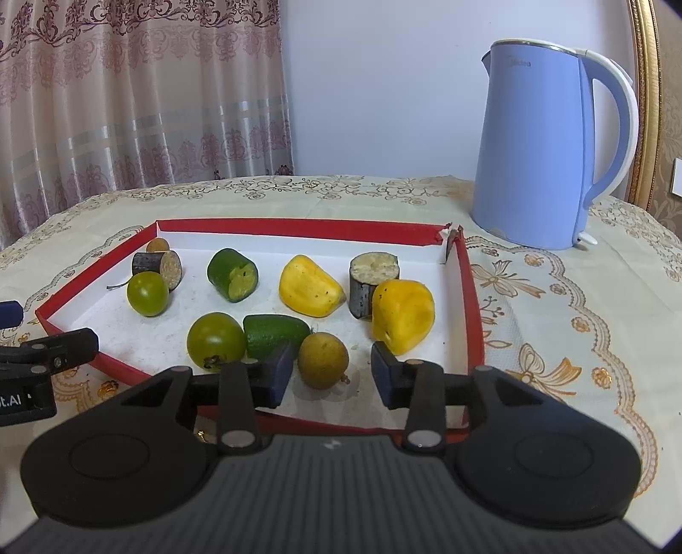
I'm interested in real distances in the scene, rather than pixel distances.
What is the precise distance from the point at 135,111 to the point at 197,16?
1.332ft

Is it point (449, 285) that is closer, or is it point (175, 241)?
point (449, 285)

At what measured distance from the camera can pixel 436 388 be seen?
77 millimetres

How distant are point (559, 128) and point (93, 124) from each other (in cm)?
107.7

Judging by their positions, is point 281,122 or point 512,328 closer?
point 512,328

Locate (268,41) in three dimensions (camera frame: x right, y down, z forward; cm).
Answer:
(-26.0, -93.0, 102.3)

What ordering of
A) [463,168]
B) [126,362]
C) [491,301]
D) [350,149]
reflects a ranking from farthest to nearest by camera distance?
[350,149] → [463,168] → [491,301] → [126,362]

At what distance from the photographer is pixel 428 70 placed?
84.3cm

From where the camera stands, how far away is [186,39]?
76.1cm

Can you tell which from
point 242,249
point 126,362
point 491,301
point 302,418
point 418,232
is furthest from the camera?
point 242,249

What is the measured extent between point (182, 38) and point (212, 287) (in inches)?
39.48

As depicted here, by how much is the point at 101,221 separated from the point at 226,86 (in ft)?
2.69

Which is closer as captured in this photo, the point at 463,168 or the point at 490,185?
the point at 490,185

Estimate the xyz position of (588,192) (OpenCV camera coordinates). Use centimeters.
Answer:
(27.9, -8.6, 25.4)

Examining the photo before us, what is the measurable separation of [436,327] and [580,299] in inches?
5.81

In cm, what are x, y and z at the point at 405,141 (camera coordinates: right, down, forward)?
(25.2, -45.1, 101.7)

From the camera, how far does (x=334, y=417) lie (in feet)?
0.48

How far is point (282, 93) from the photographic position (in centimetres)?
115.4

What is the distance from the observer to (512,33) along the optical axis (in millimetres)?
623

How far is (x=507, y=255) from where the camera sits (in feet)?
0.93

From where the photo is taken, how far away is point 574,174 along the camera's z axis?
0.25 m

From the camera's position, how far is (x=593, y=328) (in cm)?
18.0

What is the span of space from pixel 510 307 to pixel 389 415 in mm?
132
